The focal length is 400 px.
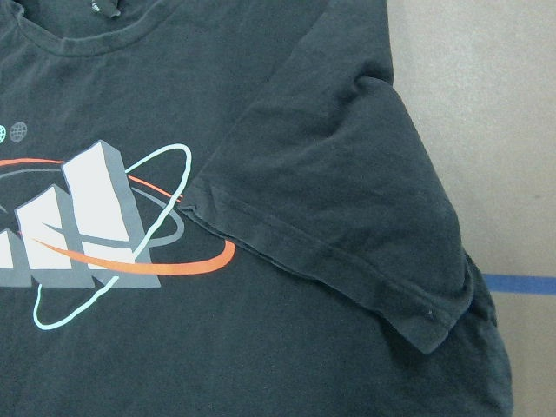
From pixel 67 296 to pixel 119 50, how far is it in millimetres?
196

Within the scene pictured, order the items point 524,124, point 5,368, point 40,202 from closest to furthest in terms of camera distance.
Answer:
1. point 524,124
2. point 5,368
3. point 40,202

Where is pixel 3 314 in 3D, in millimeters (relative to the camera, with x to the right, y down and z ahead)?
(-201, 79, 291)

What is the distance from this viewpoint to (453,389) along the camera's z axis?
0.702ft

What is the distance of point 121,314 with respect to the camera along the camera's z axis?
10.70 inches

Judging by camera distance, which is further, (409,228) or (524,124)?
(524,124)

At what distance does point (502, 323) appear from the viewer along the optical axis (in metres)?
0.22

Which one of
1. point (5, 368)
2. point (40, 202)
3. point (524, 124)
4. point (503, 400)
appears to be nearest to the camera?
point (503, 400)

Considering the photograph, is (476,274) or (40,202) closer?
(476,274)

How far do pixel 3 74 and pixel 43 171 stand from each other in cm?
10.9

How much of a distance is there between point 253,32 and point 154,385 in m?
0.26

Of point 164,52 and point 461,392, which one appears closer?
point 461,392

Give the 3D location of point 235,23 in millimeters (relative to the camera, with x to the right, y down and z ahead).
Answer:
(-33, -142, 310)

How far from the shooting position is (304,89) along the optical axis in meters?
0.27

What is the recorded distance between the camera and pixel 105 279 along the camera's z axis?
28.2cm

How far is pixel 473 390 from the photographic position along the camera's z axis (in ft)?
0.69

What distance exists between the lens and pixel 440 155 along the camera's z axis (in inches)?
9.99

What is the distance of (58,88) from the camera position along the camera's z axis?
0.33m

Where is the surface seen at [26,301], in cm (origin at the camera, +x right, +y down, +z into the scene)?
(-18.3, 6.9, 29.1)

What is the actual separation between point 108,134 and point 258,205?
0.14 meters

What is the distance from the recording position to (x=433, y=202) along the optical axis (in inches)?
8.49

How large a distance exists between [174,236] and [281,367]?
4.43 inches

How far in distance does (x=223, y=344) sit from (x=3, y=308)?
0.565 feet
